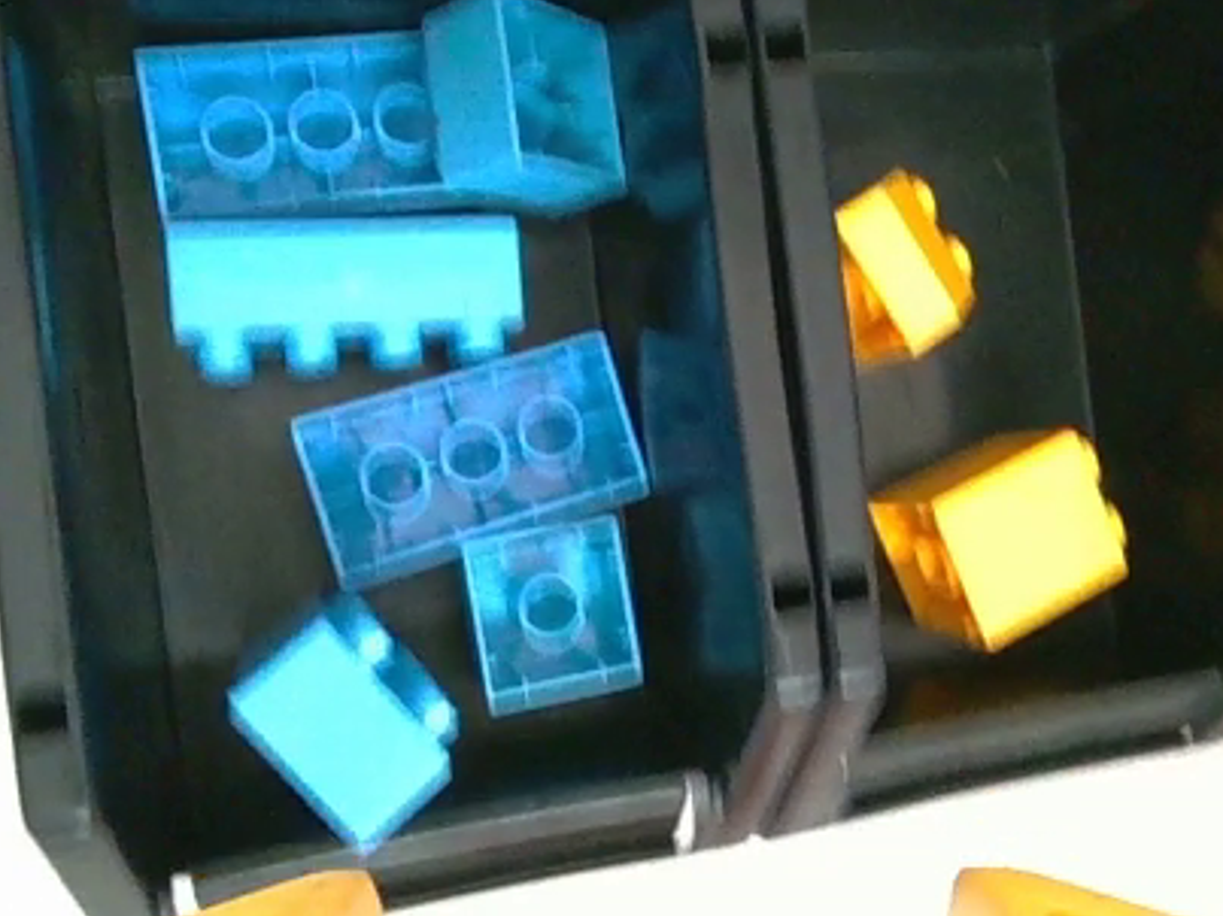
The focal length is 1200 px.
**If a person has spotted the smaller blue brick near (x=344, y=711), is looking rightward in the picture the right advice for finding the yellow lego near (x=1002, y=538)?**
yes

**Which should a helper touch first if told to work through the objects from left to right in this photo, the yellow lego near (x=1002, y=538) or the smaller blue brick near (x=344, y=711)?**
the smaller blue brick

**In image coordinates where y increases downward, which object has the smaller y value: the yellow lego near (x=1002, y=538) or the smaller blue brick near (x=344, y=711)?**
the yellow lego

